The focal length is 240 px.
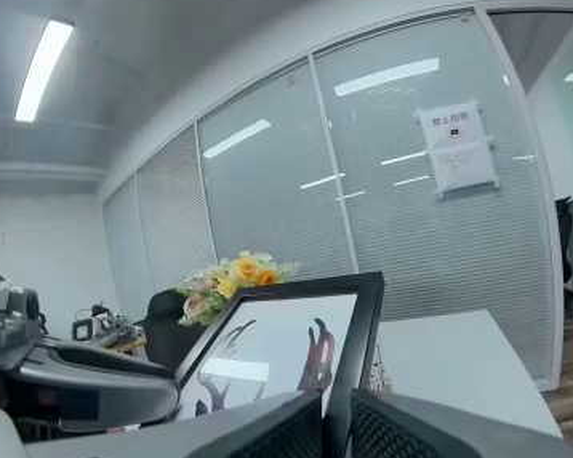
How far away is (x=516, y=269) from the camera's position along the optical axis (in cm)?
87.5

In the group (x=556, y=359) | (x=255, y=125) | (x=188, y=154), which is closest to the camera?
(x=556, y=359)

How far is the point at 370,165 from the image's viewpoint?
1.305 metres

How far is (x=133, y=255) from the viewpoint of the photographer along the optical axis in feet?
8.809

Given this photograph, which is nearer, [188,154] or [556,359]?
[556,359]

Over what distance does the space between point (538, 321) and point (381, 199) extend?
3.666ft

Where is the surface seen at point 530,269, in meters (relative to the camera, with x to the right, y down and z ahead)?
(1.227, 0.153, 0.833)

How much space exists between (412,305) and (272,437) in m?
1.339

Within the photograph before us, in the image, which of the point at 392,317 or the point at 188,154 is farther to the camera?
the point at 188,154

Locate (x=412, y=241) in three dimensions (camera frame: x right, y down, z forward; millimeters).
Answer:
(665, 47, 1175)

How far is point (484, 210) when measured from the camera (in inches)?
38.66

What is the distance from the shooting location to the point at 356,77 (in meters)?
1.357

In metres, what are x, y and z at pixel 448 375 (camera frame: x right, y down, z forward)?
(0.323, 0.291, 0.356)

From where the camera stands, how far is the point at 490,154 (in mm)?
964

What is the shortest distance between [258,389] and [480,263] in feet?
4.335

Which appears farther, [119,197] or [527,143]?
[119,197]

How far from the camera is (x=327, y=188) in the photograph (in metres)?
1.437

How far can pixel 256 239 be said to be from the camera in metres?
1.704

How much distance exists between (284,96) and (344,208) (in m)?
0.898

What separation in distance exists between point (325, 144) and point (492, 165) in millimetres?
937

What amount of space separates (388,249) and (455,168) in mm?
561

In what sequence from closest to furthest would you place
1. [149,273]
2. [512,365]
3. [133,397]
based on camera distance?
[133,397] → [512,365] → [149,273]

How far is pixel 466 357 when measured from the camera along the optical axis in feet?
1.278
